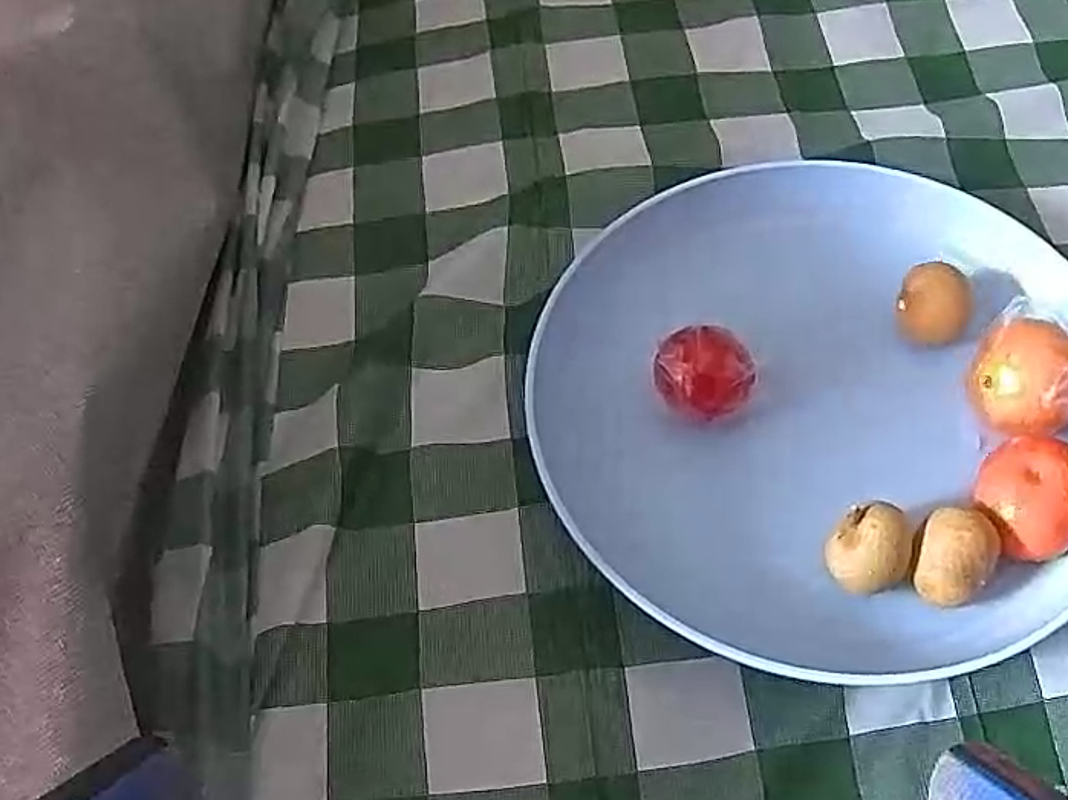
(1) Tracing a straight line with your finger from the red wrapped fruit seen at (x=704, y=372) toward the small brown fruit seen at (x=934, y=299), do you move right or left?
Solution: right
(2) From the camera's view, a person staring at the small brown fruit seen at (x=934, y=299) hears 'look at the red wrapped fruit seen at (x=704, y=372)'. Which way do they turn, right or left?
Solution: left
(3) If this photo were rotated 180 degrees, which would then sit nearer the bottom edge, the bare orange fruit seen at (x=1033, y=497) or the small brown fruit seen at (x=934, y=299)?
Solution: the small brown fruit
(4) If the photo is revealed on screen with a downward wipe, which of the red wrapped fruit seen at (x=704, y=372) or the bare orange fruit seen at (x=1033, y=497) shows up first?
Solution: the red wrapped fruit
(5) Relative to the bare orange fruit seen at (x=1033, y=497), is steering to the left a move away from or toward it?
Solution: away from
